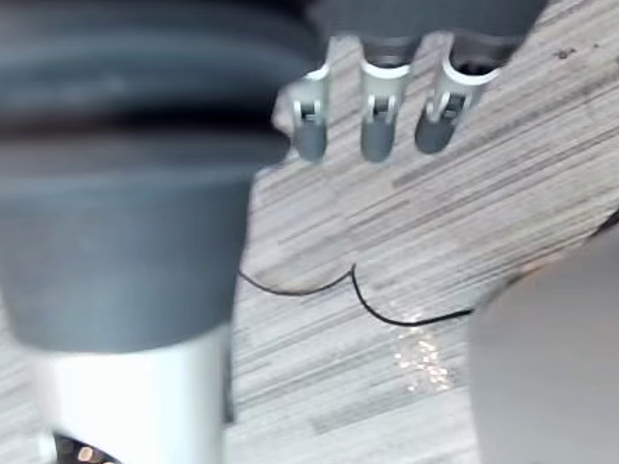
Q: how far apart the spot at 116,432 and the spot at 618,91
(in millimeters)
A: That's roughly 715 mm.
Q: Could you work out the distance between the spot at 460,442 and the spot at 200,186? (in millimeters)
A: That's roughly 619 mm.
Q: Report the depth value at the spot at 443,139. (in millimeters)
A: Close to 169 mm.
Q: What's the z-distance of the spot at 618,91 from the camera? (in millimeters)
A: Roughly 580 mm from the viewpoint.
